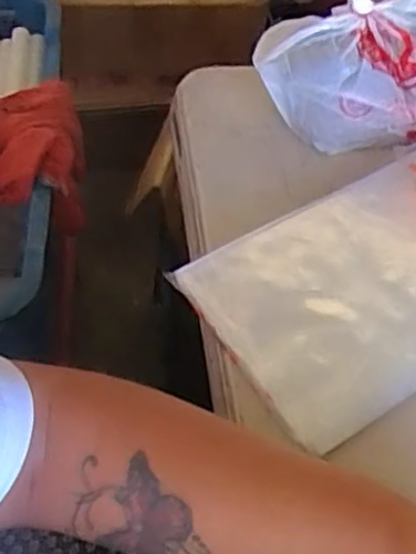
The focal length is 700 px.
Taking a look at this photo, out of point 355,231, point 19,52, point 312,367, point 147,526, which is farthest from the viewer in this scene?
point 19,52

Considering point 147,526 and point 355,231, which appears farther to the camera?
point 355,231

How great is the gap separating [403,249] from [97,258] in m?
0.835

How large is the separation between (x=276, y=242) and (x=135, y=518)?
0.760ft

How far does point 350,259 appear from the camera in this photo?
0.508 metres

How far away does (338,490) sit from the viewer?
349 mm

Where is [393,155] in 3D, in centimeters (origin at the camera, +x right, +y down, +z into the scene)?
(14.9, -9.7, 57.5)

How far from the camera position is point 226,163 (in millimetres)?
604

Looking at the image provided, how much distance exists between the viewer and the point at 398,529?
1.096 ft

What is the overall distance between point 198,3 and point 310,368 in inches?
38.76

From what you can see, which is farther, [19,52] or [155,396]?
[19,52]

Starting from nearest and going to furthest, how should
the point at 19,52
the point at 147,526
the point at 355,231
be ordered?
the point at 147,526, the point at 355,231, the point at 19,52

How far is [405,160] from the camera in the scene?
559mm

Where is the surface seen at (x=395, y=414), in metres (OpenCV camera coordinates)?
(0.118, 0.086, 0.442)

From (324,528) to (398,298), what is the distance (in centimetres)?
20.2

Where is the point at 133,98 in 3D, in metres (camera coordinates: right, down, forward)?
(-0.149, -0.353, 1.412)

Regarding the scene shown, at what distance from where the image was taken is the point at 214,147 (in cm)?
61.1

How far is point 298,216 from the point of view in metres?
0.526

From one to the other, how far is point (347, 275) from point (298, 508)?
0.201m

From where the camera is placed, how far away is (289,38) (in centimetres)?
55.7

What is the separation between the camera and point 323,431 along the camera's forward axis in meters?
0.430

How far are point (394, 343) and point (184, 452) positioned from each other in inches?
7.27

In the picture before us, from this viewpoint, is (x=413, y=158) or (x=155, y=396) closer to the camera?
(x=155, y=396)
